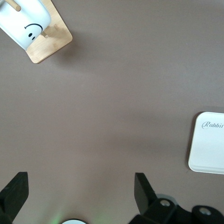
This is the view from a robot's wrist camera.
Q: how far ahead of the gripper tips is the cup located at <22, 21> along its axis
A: 18.6 centimetres.
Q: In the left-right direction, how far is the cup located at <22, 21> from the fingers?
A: 12.1 centimetres to the left.
